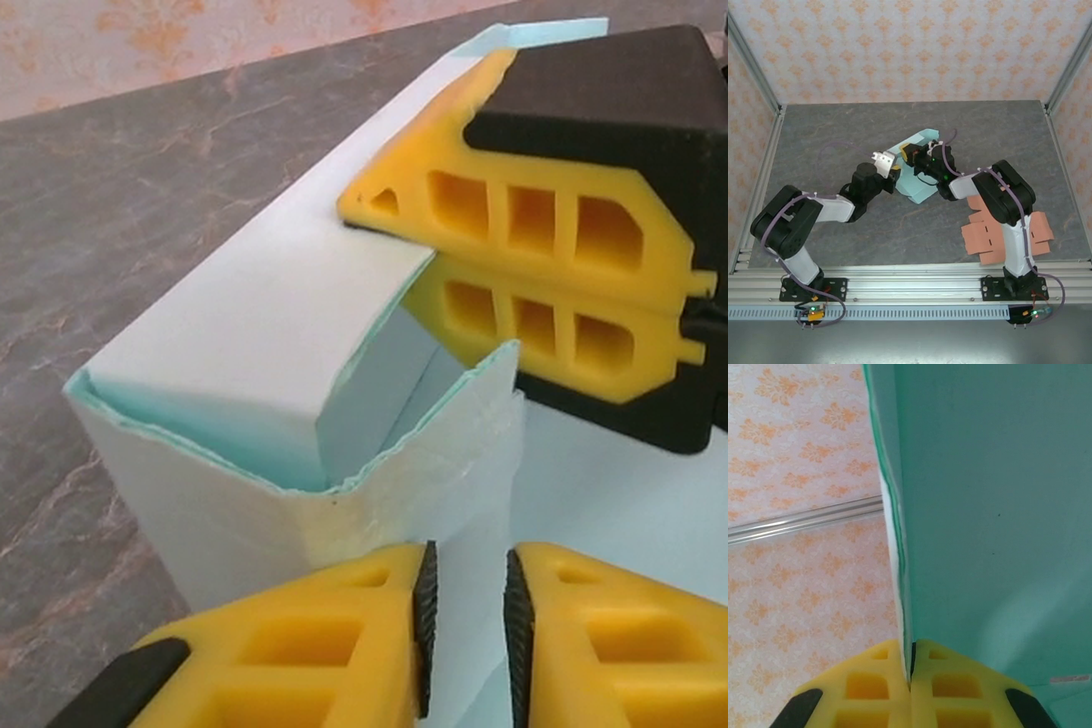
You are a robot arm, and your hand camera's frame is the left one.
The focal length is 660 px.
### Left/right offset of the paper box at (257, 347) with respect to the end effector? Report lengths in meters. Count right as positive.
-0.029

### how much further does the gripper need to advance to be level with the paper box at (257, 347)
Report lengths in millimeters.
9

